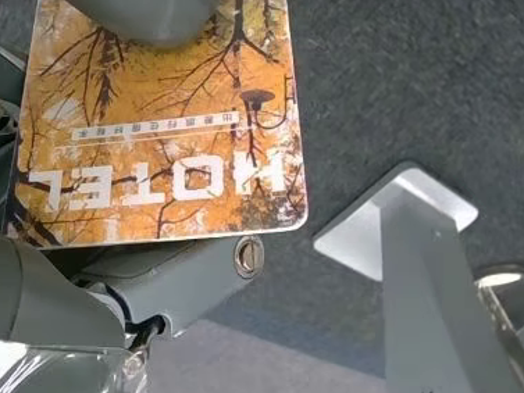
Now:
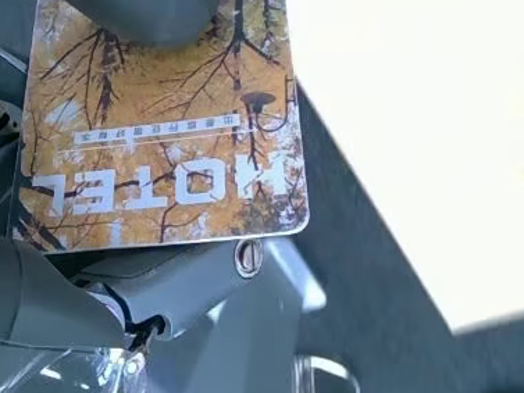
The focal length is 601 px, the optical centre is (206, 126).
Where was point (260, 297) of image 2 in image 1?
[413, 235]
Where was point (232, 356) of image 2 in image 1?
[415, 302]
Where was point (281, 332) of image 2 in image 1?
[450, 260]
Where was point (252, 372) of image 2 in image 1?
[443, 309]
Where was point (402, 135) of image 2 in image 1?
out of view
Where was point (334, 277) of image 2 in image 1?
[476, 186]
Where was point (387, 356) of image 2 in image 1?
out of view
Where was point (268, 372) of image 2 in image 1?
[458, 303]
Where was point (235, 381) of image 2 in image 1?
[431, 324]
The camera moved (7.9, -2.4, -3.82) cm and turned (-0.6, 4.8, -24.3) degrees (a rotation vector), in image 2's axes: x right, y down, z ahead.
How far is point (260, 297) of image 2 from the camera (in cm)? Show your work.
In image 1: (413, 235)
Lens distortion: small
With the camera's turn undone = (413, 235) rotated by (0.6, -4.8, 24.3) degrees = (299, 290)
Shift in x = 299 - 260 = 39 px
Pixels from centre = 299 - 206 = 93 px
Depth = (focal length × move right - pixels from centre × move ahead) / shift = (601 × 7.9 - 93 × (-3.82)) / 39 = (4747.9 - (-355.26)) / 39 = 5103.16 / 39 = 130.9 cm
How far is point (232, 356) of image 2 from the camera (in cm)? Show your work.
In image 1: (415, 302)
Lens distortion: small
With the camera's turn undone = (415, 302) rotated by (0.6, -4.8, 24.3) degrees = (274, 350)
Shift in x = 274 - 232 = 42 px
Pixels from centre = 274 - 206 = 68 px
Depth = (focal length × move right - pixels from centre × move ahead) / shift = (601 × 7.9 - 68 × (-3.82)) / 42 = (4747.9 - (-259.76)) / 42 = 5007.66 / 42 = 119.2 cm
